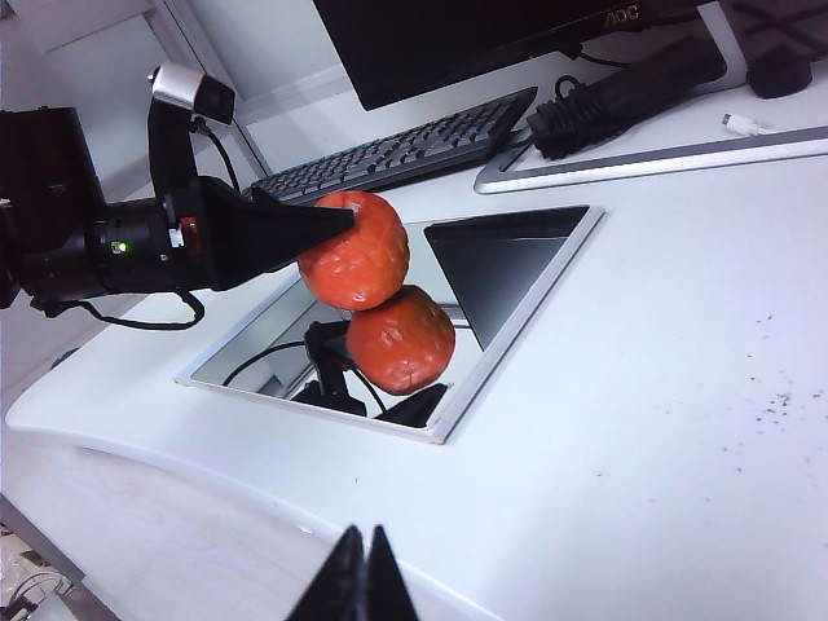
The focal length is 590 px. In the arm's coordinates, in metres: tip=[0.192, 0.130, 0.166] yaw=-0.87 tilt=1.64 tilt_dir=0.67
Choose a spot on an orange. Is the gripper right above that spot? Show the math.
Orange: at (356, 250)
Spot straight below the gripper: below the image
Error right in the image ≈ -0.050 m
Error up in the image ≈ 0.254 m
Image right, in the arm's axes = (cos(yaw), sin(yaw)) = (cos(-0.87), sin(-0.87)) = (0.645, -0.764)
Image up, in the arm's axes = (-sin(yaw), cos(yaw)) = (0.764, 0.645)
Move = error right · image right + error up · image up = -0.050 · (0.645, -0.764) + 0.254 · (0.764, 0.645) = (0.162, 0.202) m
Target = tip + move = (0.192, 0.130) + (0.162, 0.202) = (0.354, 0.332) m
Distance to move = √(0.162² + 0.202²) = 0.259 m
Lined up (within 0.02 m)? 0.259 ≥ 0.02, so no
